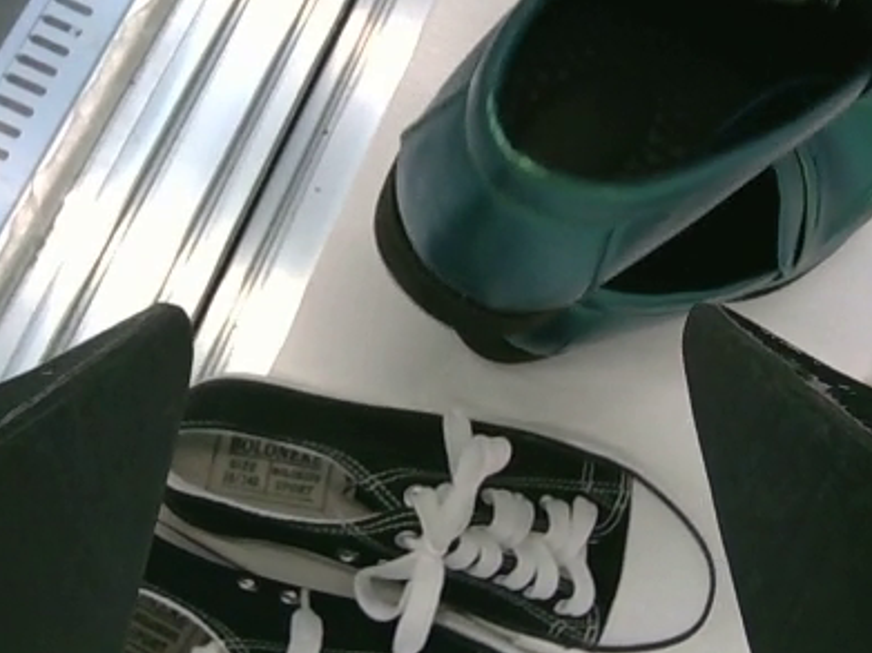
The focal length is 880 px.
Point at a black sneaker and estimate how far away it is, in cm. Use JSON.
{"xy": [404, 511], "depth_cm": 31.6}
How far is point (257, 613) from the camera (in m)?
0.310
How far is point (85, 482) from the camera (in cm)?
10.5
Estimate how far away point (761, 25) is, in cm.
26.8
